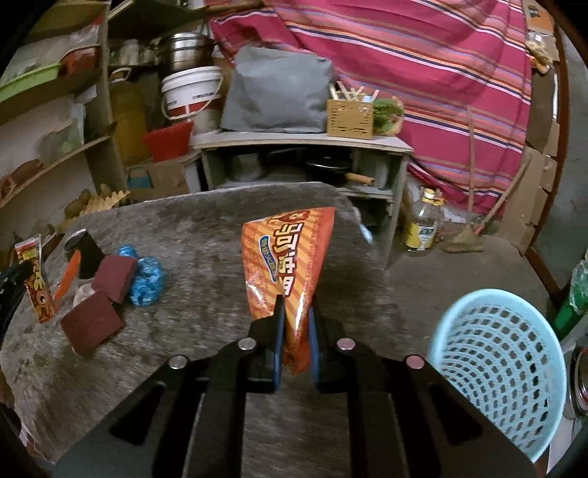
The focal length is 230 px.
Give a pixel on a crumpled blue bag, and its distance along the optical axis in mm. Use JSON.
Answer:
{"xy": [146, 279], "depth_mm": 237}

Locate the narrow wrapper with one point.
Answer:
[35, 279]

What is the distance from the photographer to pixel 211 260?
0.983 feet

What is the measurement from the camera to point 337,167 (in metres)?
0.760

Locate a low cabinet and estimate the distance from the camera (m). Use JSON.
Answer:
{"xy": [304, 161], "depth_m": 0.809}

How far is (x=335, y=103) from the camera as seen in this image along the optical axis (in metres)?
0.636

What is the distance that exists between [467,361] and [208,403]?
42.2 centimetres

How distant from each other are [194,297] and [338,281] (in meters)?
0.172

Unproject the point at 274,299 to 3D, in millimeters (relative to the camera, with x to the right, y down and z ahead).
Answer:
(-11, 31, 119)

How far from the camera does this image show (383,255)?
90.6 cm

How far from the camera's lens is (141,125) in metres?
0.765

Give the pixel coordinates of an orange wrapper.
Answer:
(68,274)

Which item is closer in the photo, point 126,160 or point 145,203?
point 145,203

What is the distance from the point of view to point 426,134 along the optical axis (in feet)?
3.024

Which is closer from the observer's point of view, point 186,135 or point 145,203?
point 145,203

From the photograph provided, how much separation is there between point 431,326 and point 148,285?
0.895 metres

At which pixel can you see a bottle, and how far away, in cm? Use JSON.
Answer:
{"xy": [422, 224], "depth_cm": 94.4}

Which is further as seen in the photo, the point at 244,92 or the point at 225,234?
the point at 244,92

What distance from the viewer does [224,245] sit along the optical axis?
32.3cm

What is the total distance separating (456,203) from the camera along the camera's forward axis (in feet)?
3.527

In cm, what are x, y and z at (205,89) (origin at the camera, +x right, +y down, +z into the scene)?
(-39.4, -67.2, 77.7)

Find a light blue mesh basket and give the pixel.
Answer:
[495,367]

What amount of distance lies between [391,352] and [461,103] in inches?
50.73
